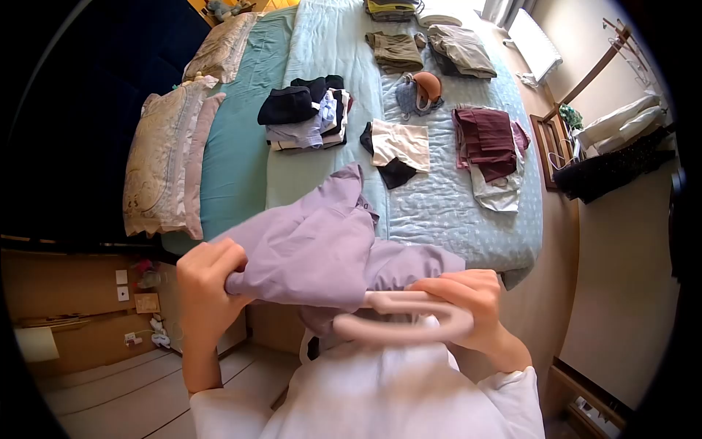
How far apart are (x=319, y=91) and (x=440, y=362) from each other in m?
0.814

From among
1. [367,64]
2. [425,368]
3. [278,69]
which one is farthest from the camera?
[278,69]

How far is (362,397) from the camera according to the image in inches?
8.20

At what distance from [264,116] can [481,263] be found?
954 mm

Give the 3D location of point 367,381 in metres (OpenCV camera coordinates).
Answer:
(0.035, 0.208, 0.249)

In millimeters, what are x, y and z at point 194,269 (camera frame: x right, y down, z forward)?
(-130, 39, 166)

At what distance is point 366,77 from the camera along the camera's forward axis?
2.594 ft

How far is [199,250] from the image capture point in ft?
0.635

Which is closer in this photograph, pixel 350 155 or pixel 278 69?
pixel 350 155

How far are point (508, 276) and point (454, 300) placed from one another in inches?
37.77

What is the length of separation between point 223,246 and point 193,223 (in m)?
0.847

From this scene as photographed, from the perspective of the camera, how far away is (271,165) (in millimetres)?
847

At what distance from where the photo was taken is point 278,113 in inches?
27.46

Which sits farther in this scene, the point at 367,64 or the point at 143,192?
the point at 367,64

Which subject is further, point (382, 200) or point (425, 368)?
point (382, 200)

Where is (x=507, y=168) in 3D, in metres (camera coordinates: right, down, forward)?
(0.611, -0.210, 0.650)

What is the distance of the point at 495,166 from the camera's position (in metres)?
0.665

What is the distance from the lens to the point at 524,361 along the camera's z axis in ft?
0.699

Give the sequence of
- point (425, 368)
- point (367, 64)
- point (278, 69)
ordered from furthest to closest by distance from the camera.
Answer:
point (278, 69), point (367, 64), point (425, 368)

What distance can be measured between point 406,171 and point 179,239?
1.065m

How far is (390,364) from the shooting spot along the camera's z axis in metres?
0.256

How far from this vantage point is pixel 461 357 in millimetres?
343

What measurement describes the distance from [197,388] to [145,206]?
2.517ft
